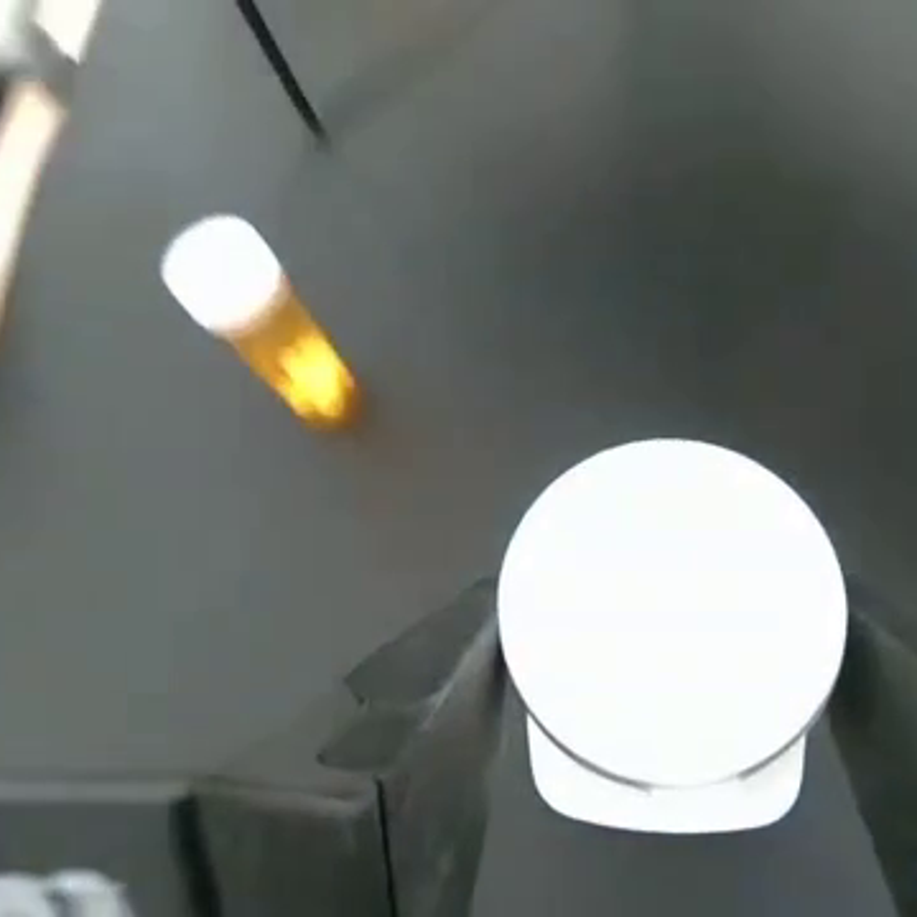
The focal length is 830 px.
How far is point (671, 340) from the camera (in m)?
0.251
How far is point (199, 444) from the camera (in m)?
0.265
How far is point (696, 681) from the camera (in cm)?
8.8
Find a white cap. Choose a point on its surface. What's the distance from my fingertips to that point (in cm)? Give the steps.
Where the fingertips would meet: pixel (659, 604), depth ≈ 10.9 cm
White cap: pixel (222, 268), depth ≈ 21.2 cm
Forward = object depth - fingertip depth = 21.2 - 10.9 = 10.3 cm
Right of the fingertips ≈ -10.2 cm
Down from the fingertips ≈ -6.9 cm
Straight-line distance = sqrt(forward^2 + right^2 + down^2) = sqrt(10.3^2 + (-10.2)^2 + (-6.9)^2) = 16.1 cm
